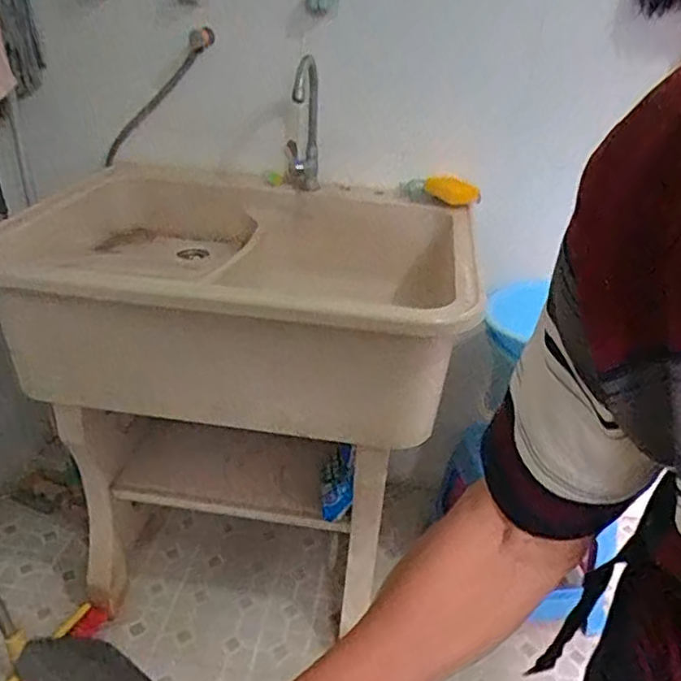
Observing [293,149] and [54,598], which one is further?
[54,598]

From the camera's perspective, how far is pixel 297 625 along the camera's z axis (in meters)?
1.405

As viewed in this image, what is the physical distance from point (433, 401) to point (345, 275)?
42.5 centimetres

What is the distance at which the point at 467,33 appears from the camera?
1.488 metres

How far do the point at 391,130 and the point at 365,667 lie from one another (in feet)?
4.010

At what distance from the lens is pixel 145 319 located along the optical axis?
95.1 centimetres

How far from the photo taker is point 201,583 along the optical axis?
1485 mm

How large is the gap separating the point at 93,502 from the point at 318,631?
55.5 cm

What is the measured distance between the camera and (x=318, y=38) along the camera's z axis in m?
1.172

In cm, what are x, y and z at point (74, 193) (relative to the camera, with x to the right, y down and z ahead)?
(-49.1, -27.1, 118.4)

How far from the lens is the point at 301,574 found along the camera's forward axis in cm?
152.5

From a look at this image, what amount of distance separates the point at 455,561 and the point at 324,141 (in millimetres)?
1052

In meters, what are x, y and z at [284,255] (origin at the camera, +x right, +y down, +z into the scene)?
(-0.115, -0.172, 1.301)

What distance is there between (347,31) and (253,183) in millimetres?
343

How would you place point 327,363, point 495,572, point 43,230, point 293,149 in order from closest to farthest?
point 495,572, point 327,363, point 43,230, point 293,149

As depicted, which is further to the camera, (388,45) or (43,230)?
(388,45)

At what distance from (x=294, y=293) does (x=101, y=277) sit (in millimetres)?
445

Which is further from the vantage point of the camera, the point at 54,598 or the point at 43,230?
the point at 54,598

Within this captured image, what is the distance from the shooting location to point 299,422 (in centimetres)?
99.2

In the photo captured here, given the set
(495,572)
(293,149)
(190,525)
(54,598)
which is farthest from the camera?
(190,525)

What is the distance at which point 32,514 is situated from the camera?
1.626 metres

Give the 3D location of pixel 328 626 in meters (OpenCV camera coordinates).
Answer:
(-0.026, 0.625, 1.399)

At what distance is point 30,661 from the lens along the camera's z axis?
54.5 centimetres
